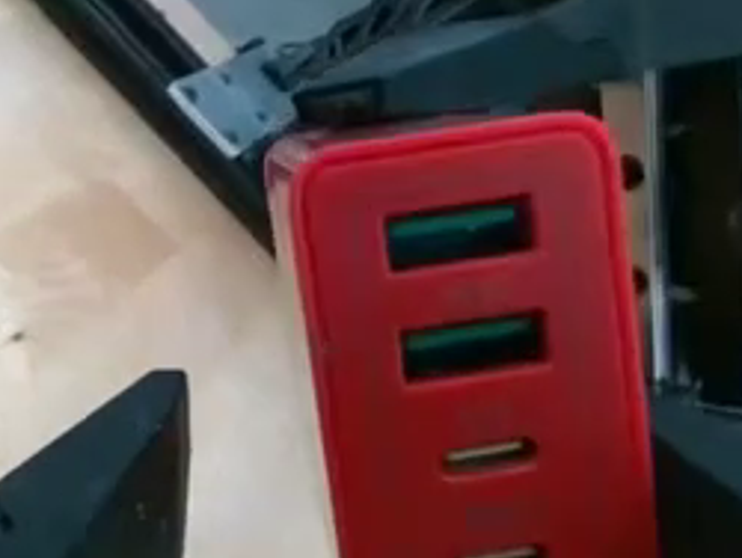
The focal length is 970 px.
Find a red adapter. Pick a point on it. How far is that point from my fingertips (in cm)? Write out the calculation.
Where the fingertips would meet: at (373, 401), depth ≈ 11.0 cm
Red adapter: at (449, 224), depth ≈ 7.8 cm
Ahead = object depth - fingertip depth = 7.8 - 11.0 = -3.2 cm
Right of the fingertips ≈ 0.3 cm
Down from the fingertips ≈ -2.0 cm
Distance = sqrt(ahead^2 + right^2 + down^2) = sqrt((-3.2)^2 + 0.3^2 + (-2.0)^2) = 3.8 cm
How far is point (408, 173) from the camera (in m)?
0.076
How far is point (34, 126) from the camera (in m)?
0.422
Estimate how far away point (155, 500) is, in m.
0.087
